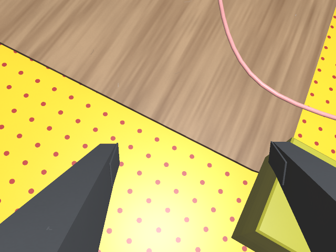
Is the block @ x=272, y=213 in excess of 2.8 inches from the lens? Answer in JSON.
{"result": true}
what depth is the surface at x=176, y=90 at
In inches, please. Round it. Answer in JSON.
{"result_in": 8}
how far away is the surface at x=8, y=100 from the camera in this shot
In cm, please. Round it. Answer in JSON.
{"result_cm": 19}
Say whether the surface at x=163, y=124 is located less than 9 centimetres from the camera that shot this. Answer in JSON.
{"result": false}
